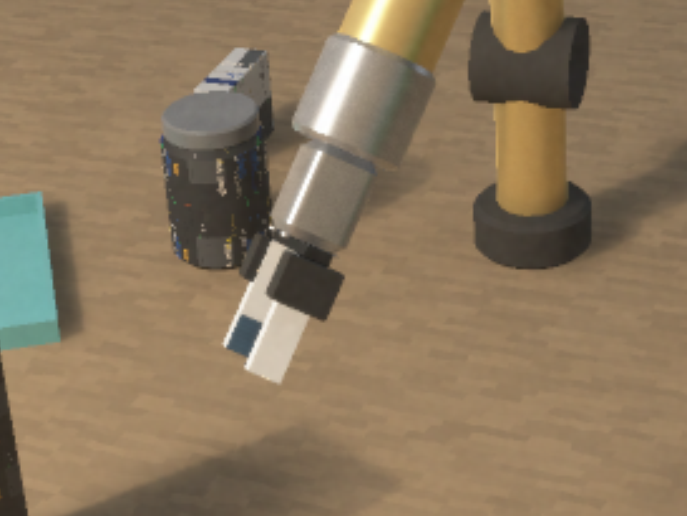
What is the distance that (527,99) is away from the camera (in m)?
1.376

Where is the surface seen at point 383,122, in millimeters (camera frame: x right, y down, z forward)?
(18, -60, 922)

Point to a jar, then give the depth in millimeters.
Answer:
(215,177), 1411 millimeters

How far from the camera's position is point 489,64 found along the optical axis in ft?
4.491

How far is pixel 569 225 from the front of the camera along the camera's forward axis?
1416 mm

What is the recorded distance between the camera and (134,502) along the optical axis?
48.13 inches

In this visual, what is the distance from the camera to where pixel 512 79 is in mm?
1367

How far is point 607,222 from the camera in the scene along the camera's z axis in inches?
58.26

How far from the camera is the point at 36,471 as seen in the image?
4.118 feet

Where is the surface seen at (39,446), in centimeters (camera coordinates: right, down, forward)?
(-18.9, 11.8, 127.8)

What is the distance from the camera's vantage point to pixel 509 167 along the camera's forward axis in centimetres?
141.1
